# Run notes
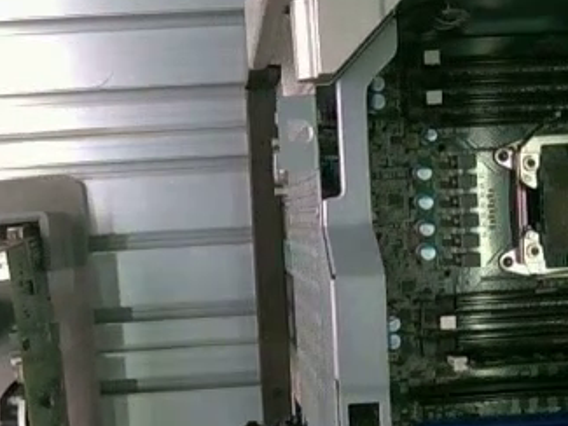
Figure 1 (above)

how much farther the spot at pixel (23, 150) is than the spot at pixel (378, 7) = 0.15 meters
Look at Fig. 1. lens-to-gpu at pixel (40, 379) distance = 0.30 meters
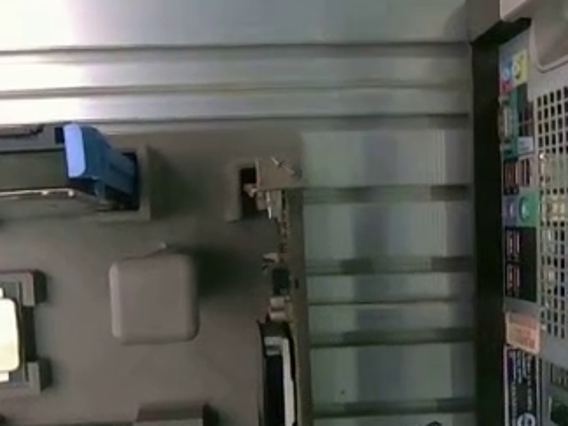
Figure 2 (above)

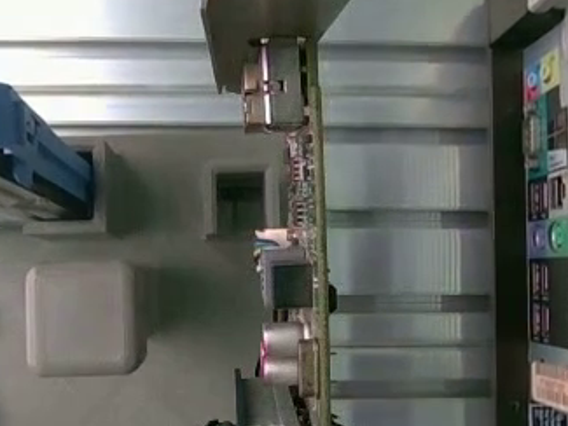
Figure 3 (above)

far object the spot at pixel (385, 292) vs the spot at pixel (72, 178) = The spot at pixel (385, 292)
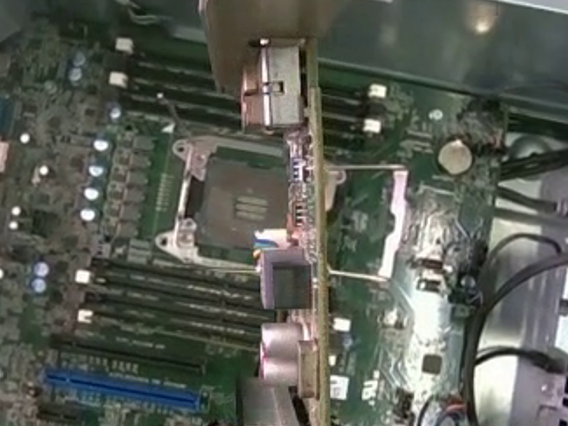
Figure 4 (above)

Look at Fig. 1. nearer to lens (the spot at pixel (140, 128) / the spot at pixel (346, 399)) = The spot at pixel (346, 399)
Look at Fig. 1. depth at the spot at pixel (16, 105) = 0.37 meters
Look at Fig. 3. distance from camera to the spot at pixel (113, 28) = 0.32 meters
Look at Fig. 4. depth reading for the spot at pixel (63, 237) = 0.39 meters
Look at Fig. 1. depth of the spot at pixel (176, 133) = 0.37 meters
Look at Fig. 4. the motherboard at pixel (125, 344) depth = 0.39 meters
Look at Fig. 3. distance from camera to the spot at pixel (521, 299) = 0.31 meters
